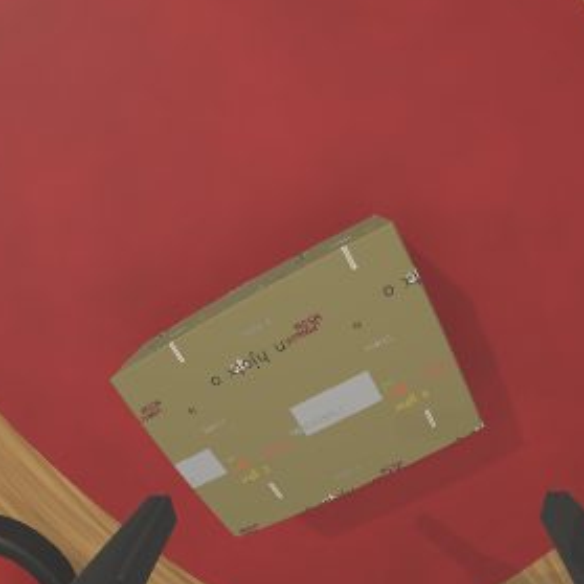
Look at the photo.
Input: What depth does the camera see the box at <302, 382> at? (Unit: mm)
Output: around 157 millimetres
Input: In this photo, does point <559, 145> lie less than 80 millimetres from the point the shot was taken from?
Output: no
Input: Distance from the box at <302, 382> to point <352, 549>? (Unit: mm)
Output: around 139 millimetres
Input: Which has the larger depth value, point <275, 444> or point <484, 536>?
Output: point <484, 536>
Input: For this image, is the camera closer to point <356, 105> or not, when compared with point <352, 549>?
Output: yes
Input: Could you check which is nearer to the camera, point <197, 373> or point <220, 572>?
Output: point <197, 373>
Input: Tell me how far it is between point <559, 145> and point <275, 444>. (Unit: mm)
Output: around 182 millimetres
